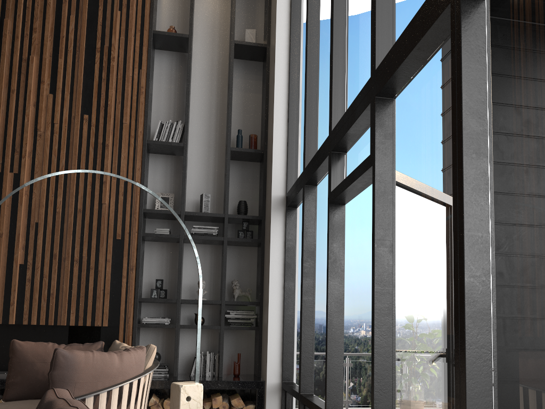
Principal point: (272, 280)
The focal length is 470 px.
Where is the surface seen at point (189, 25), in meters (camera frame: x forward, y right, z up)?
(5.98, -1.07, 3.27)

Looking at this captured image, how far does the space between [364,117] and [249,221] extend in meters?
2.92

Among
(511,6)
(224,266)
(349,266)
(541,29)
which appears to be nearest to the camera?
(541,29)

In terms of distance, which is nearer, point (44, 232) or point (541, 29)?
point (541, 29)

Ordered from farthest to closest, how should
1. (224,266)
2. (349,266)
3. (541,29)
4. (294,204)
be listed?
1. (349,266)
2. (224,266)
3. (294,204)
4. (541,29)

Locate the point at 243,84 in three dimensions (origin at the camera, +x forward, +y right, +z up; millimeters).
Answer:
(6024, -375, 2526)

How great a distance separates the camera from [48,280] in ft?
16.3

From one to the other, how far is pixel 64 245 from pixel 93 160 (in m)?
1.00

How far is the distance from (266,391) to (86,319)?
208 centimetres

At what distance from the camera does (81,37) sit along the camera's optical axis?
5.22 meters

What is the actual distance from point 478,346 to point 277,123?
4.17 m

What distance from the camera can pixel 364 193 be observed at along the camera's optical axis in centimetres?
2538

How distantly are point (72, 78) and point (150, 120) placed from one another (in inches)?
37.7

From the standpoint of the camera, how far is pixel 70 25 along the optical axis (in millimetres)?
5217

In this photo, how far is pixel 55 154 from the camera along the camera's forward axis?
5.07m

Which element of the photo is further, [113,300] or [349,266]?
[349,266]

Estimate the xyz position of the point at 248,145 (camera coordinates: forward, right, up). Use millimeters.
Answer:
(5965, -303, 1731)

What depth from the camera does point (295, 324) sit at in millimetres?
4953

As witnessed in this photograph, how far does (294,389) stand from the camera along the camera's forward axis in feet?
14.6

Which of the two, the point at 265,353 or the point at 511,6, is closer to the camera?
the point at 511,6

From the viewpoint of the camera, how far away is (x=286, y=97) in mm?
5302

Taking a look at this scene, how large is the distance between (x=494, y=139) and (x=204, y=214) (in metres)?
4.08

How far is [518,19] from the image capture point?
1606 millimetres
